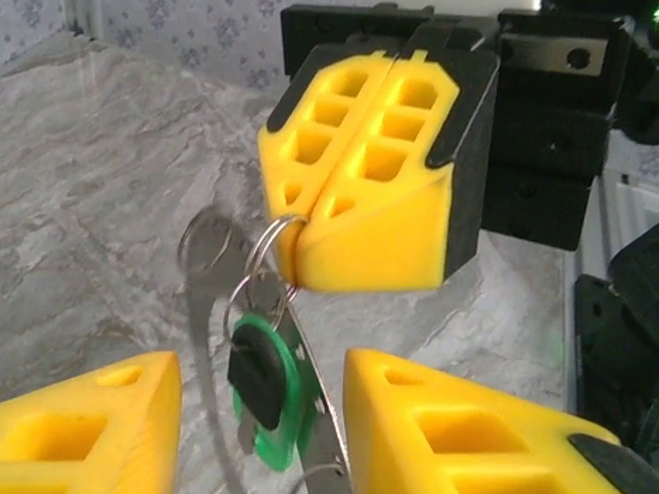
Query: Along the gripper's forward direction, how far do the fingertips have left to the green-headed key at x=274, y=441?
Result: About 1.3 cm
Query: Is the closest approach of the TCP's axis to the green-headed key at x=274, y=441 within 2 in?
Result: Yes
